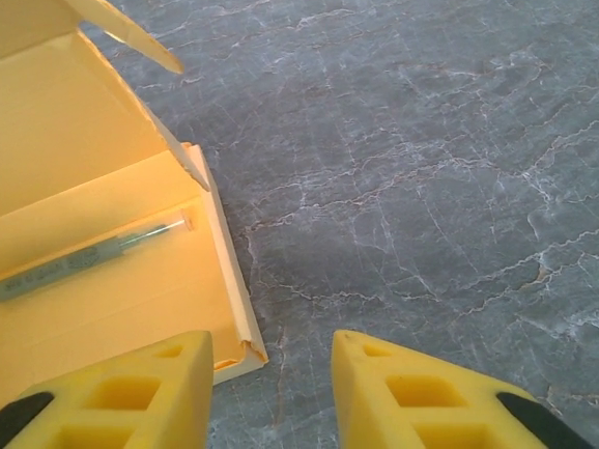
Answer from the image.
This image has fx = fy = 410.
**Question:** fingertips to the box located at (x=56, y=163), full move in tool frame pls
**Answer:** 96 mm left, 7 mm up and 99 mm forward

